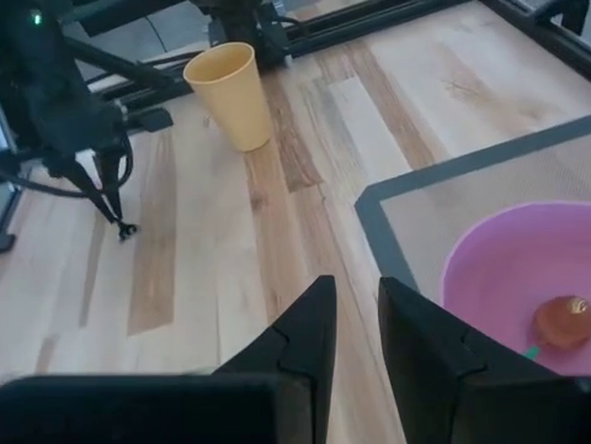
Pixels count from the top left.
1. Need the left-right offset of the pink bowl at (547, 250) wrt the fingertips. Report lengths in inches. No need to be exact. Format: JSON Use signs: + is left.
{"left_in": -6}
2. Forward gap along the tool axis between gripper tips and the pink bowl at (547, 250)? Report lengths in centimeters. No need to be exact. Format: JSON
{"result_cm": 16}
